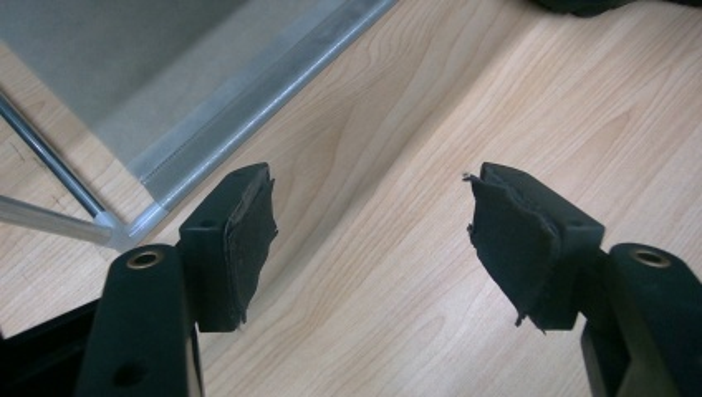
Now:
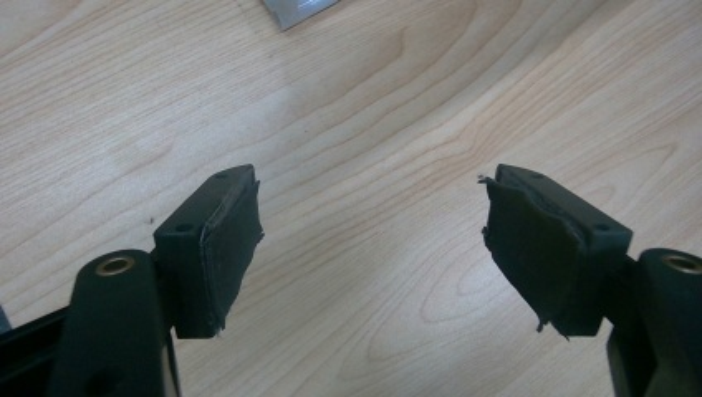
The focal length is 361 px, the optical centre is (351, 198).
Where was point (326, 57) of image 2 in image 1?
hidden
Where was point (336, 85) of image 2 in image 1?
hidden
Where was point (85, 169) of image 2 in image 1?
out of view
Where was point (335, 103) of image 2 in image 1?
hidden
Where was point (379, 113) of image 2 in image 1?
hidden
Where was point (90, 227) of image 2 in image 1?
out of view
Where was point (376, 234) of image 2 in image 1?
out of view
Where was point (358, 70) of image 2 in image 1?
hidden
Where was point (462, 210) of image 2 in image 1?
[304, 378]
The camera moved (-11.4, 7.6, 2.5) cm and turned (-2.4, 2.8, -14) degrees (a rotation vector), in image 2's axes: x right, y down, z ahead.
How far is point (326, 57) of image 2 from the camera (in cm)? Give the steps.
Match in image 1: hidden, so can't triangulate
Depth by eye ≈ 18.6 cm
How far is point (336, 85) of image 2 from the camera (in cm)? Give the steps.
Match in image 1: hidden, so can't triangulate
Depth by eye ≈ 18.4 cm
